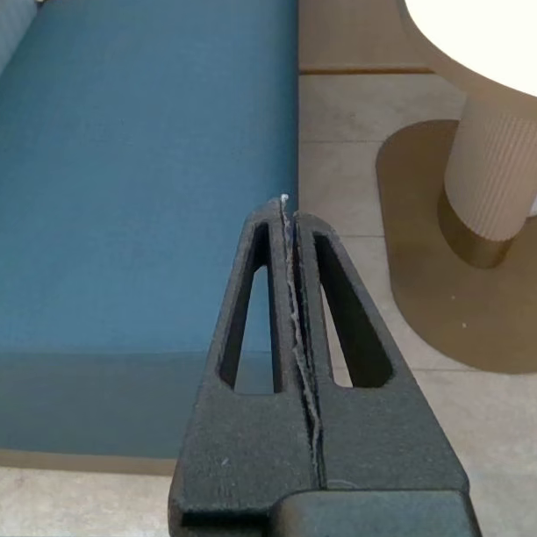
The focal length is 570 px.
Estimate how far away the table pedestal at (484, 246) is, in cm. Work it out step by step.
Physical span ≈ 48.4 cm
Edges: (462, 119), (506, 372)
Span in pixels = sqrt((506 - 462)^2 + (372 - 119)^2) = 257 px
Distance from the camera = focal length * physical span / span in pixels = 570 * 48.4 / 257 = 107.3 cm
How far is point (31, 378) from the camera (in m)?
0.623
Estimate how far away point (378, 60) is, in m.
1.648
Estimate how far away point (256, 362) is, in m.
0.610
